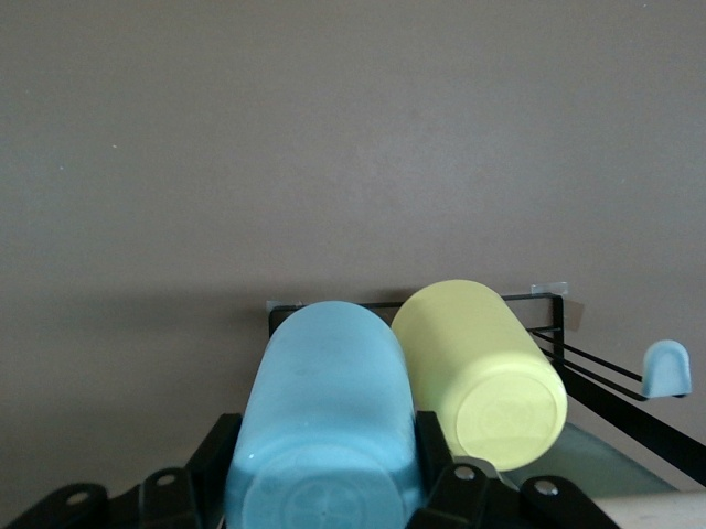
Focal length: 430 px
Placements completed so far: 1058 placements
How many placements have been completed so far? A total of 1058 placements have been completed so far.
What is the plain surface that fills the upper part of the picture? A grey wall
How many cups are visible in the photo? There are two cups visible.
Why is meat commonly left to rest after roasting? Resting allows the juices to redistribute, so that the meat stays moist when it is carved.
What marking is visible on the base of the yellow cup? A circular ring
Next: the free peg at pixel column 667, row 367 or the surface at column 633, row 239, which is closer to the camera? The free peg at pixel column 667, row 367
